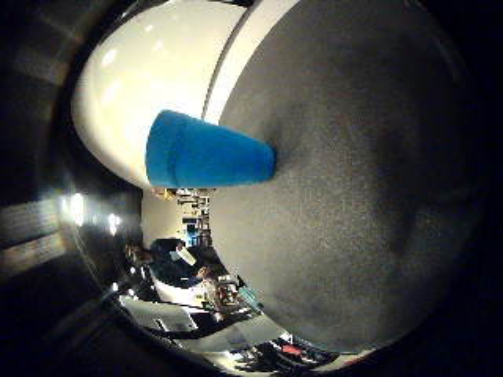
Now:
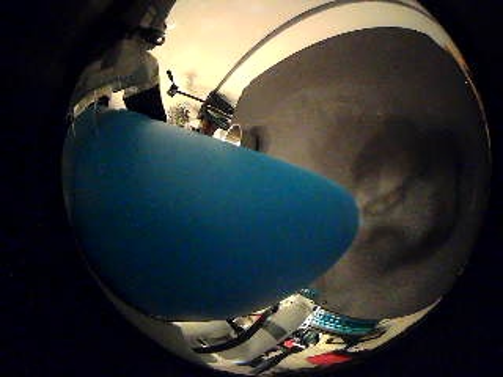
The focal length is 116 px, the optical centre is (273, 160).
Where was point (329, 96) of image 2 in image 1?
[241, 105]
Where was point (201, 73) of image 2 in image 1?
hidden
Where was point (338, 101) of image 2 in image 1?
[244, 105]
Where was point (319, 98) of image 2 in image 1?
[238, 110]
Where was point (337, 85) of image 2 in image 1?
[245, 93]
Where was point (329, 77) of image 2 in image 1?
[243, 90]
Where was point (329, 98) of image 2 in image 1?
[241, 106]
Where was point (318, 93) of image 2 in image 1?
[238, 107]
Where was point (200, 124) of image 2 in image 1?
hidden
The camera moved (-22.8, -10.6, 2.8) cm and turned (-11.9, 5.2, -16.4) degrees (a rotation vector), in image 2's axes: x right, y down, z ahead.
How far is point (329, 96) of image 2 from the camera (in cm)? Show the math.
Match in image 1: (241, 105)
Lens distortion: too large to triangulate
Depth: about 28.2 cm
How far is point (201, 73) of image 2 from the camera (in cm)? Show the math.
Match in image 1: hidden, so can't triangulate
Depth: about 65.2 cm
